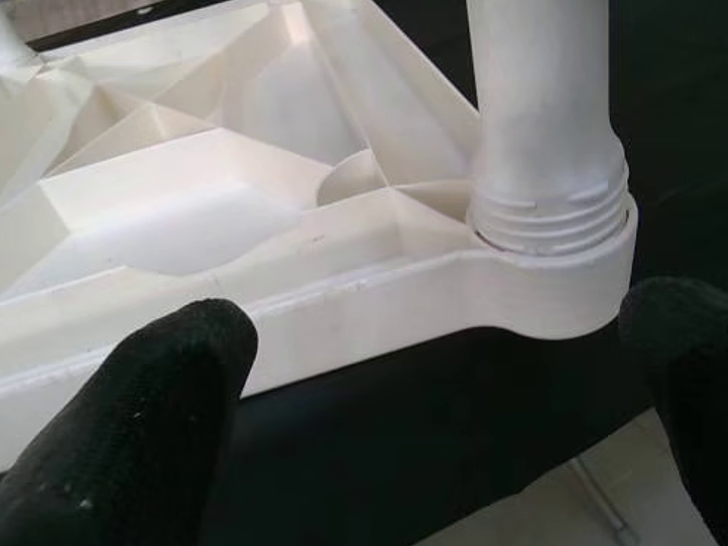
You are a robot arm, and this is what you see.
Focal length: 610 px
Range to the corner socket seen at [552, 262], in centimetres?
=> 16.4 centimetres
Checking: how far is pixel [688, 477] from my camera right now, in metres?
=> 0.081 metres
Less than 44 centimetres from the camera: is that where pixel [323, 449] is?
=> yes
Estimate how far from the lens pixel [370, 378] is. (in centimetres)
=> 20.5 centimetres
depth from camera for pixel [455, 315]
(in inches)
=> 7.6 inches
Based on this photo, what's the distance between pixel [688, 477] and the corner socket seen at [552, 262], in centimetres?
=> 8.8 centimetres
